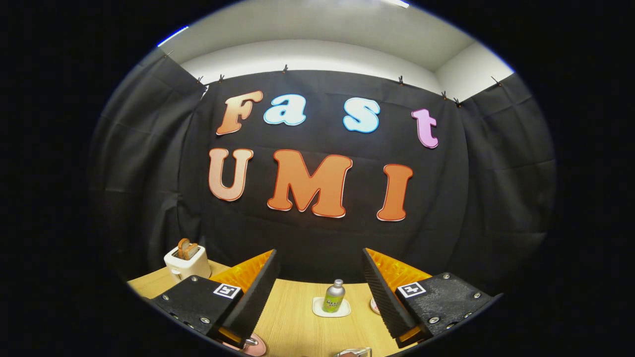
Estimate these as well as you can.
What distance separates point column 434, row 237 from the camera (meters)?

Roughly 0.660 m from the viewpoint.

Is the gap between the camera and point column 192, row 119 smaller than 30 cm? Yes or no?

no

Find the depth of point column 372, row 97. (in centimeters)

The depth is 71.1 cm.

